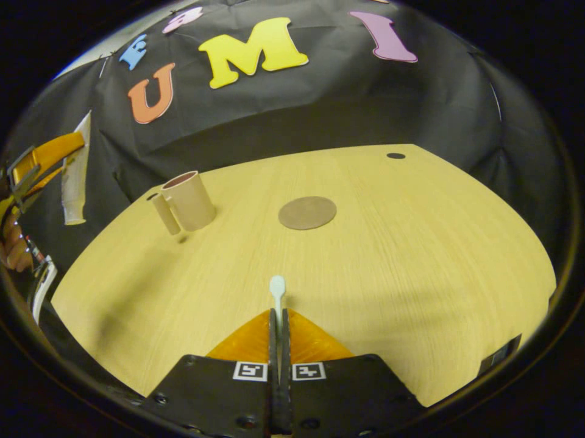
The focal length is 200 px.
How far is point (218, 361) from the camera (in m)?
0.07
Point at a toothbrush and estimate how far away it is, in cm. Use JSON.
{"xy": [277, 287], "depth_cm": 14.5}
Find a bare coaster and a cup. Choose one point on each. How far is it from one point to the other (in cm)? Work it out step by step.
Bare coaster: at (308, 212), depth ≈ 32.5 cm
Cup: at (188, 199), depth ≈ 31.0 cm
Difference across the image ≈ 20.8 cm
Depth difference = 32.5 - 31.0 = 1.5 cm
Distance = √(difference across the image² + depth difference²) = √(20.8² + 1.5²) = 20.9 cm
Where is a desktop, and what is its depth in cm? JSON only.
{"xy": [390, 255], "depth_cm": 21.2}
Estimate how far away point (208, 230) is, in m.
0.34
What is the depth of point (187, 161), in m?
0.72
